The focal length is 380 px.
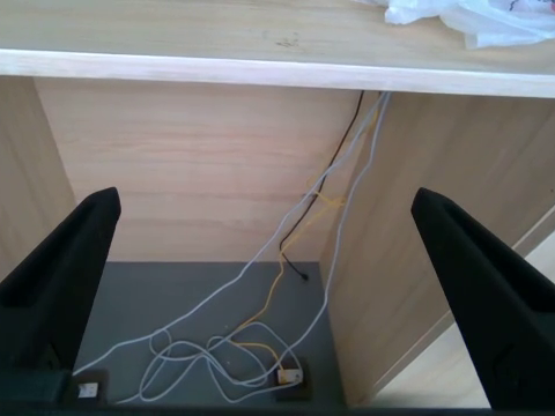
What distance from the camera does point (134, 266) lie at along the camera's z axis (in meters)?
1.21

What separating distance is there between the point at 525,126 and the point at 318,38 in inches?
14.42

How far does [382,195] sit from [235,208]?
1.337 feet

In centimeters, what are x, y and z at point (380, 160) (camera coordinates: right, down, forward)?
(22.6, -10.3, 87.4)

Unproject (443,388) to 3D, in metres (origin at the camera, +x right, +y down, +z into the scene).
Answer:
(0.358, 0.393, 0.867)

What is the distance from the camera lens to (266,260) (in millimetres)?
1274

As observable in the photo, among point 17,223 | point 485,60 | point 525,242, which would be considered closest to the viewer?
point 485,60

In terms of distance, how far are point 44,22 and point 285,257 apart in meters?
1.07

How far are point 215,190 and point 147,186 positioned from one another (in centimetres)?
17.9

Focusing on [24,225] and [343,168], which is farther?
[343,168]

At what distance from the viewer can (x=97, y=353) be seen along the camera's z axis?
3.355 ft

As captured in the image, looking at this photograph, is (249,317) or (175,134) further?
(249,317)

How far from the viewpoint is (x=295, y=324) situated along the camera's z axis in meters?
1.16

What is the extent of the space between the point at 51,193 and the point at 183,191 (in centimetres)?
31.8

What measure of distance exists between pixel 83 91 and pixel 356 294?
788mm

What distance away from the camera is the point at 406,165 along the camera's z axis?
2.547ft

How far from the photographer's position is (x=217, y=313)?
1.15m

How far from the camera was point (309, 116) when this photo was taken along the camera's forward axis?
0.89m

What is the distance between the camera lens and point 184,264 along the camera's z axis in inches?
48.65

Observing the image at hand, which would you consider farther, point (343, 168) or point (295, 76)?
point (343, 168)

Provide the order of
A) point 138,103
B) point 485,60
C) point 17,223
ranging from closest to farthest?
point 485,60 → point 17,223 → point 138,103

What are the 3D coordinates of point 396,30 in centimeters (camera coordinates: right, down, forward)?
(8.9, -13.3, 30.3)

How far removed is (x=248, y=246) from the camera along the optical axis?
1.22 meters
